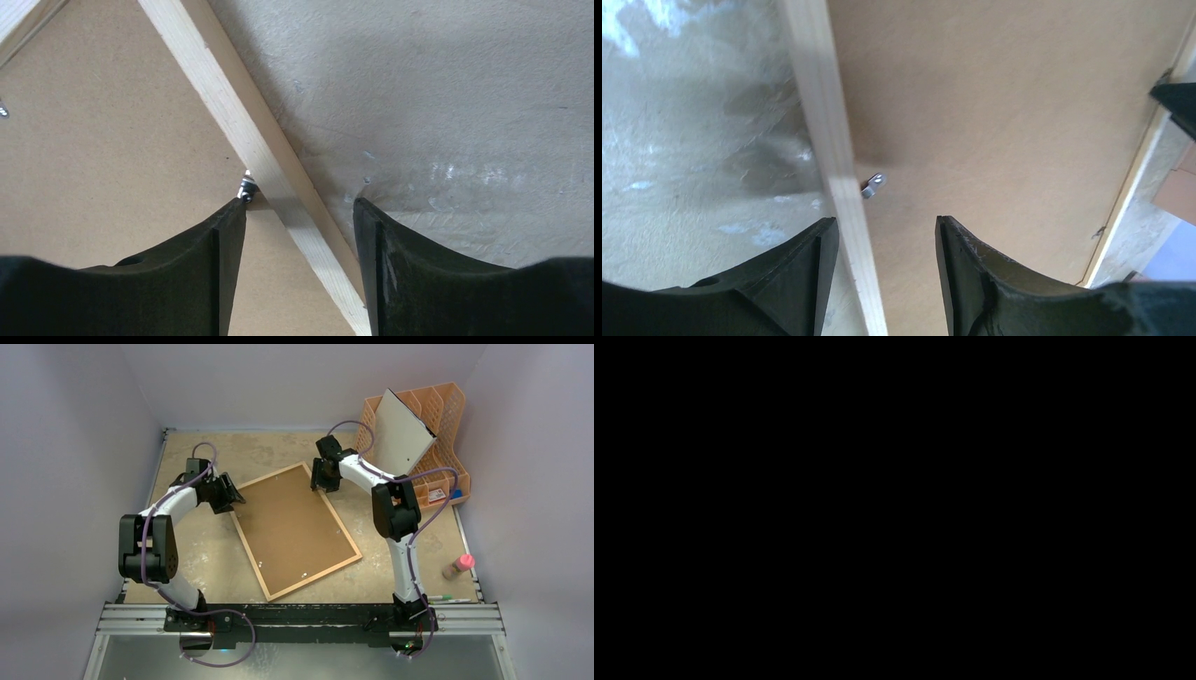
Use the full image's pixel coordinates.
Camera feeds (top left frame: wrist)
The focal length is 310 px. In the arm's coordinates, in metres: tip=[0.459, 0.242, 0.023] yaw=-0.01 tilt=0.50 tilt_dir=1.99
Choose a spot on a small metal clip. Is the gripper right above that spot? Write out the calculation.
Small metal clip: pixel (246, 189)
Where the gripper would land: (299, 204)
Error right in the picture ≈ -0.025 m
Error up in the picture ≈ 0.007 m
Picture right, in the arm's axes = (cos(yaw), sin(yaw)) = (cos(-0.01), sin(-0.01)) = (1.000, -0.010)
Picture up, in the arm's axes = (-sin(yaw), cos(yaw)) = (0.010, 1.000)
Move = error right × picture right + error up × picture up = -0.025 × (1.000, -0.010) + 0.007 × (0.010, 1.000) = (-0.025, 0.007) m
Target = tip + move = (0.459, 0.242) + (-0.025, 0.007) = (0.434, 0.249) m
Length of the move = √((-0.025)² + 0.007²) = 0.026 m
Lined up (within 0.02 m)? 0.026 ≥ 0.02, so no
